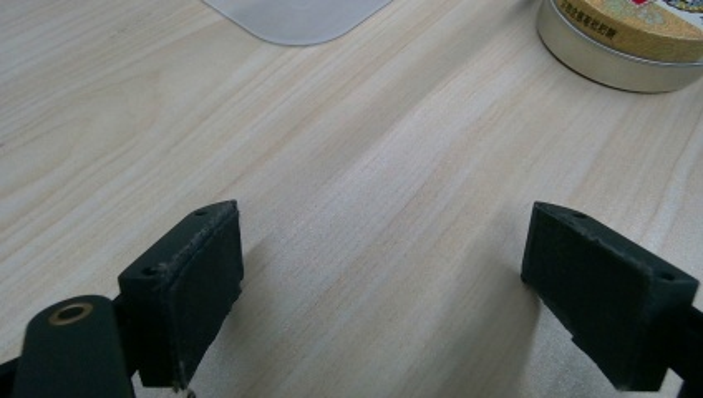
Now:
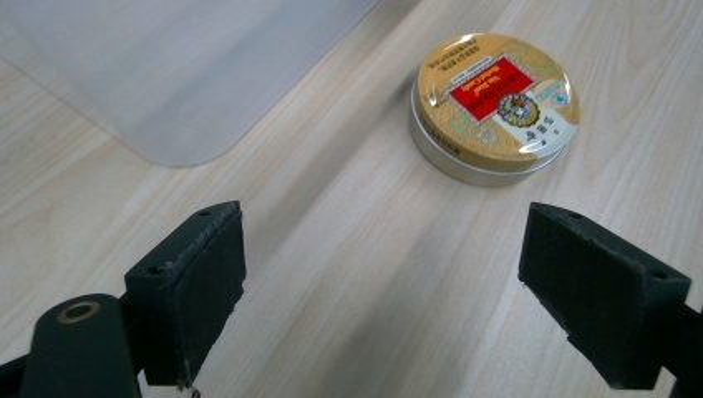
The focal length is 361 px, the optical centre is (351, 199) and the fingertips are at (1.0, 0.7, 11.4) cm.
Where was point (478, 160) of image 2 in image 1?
[639, 41]
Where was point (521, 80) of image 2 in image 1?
out of view
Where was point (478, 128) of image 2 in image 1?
[638, 10]
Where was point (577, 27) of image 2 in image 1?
out of view
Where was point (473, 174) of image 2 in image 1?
[625, 68]
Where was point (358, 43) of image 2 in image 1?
out of view
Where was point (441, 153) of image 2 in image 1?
[588, 41]
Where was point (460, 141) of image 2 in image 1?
[618, 19]
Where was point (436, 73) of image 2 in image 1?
out of view
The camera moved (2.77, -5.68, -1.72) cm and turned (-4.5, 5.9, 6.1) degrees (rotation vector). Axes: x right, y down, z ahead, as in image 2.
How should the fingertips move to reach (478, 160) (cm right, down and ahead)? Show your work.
Same point in image 1: (639, 41)
Lens distortion: small
With the camera's turn undone = (639, 41) rotated by (4.5, -5.9, -6.1) degrees = (574, -9)
Parallax in y = -9 − 160 = -169 px
Pixels from centre = -9 − 199 = -208 px
Depth = (focal length × move down − pixels from centre × move ahead) / parallax = (361 × (-5.68) − (-208) × (-1.72)) / (-169) = (-2050.48 − 357.76) / (-169) = -2408.24 / (-169) = 14.2 cm
Right of the camera = (x − centre x) × depth / focal length = (478 − 351) × 14.2 / 361 = 5.0 cm
Down from the camera = (y − centre y) × depth / focal length = (160 − 199) × 14.2 / 361 = -1.5 cm
From the fingertips = (right, down, depth) − fingertips = (5.0, -1.5, 14.2) − (1.0, 0.7, 11.4) = (4.0, -2.2, 2.8) cm
Between the fingers? no
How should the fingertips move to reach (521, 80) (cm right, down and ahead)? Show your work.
Same point in image 1: out of view, so can't triangulate
Depth by eye ≈ 15.7 cm
Right of the camera = (x − centre x) × depth / focal length = (521 − 351) × 15.7 / 361 = 7.4 cm
Down from the camera = (y − centre y) × depth / focal length = (80 − 199) × 15.7 / 361 = -5.2 cm
From the fingertips = (right, down, depth) − fingertips = (7.4, -5.2, 15.7) − (1.0, 0.7, 11.4) = (6.4, -5.9, 4.3) cm
Between the fingers? no
